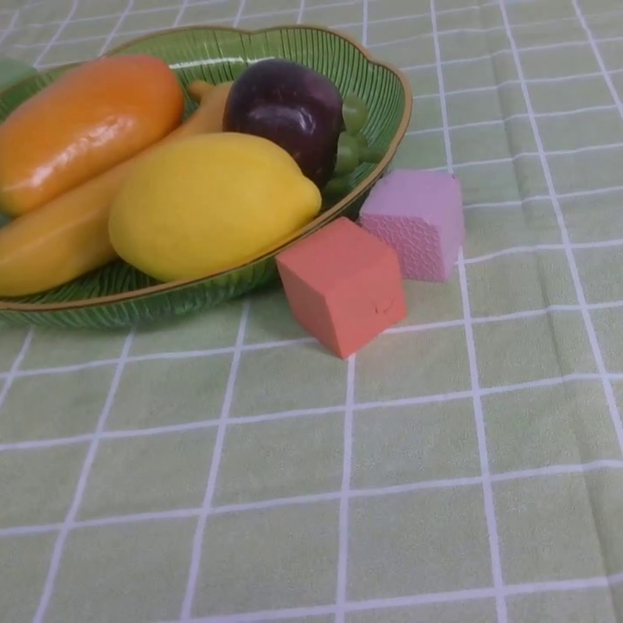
In real life, the lemon at column 215, row 200 is about 8 cm long.
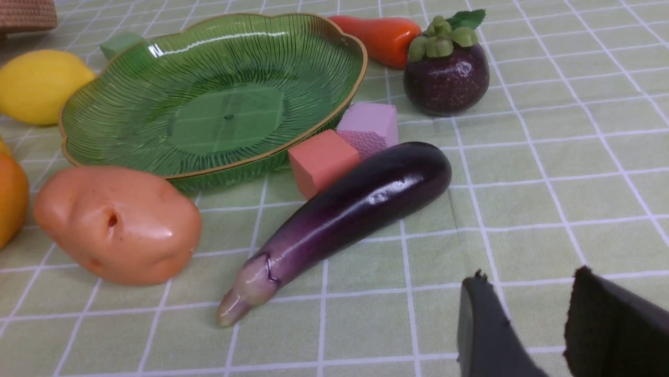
In real life, the potato at column 115, row 215 is about 9 cm long.
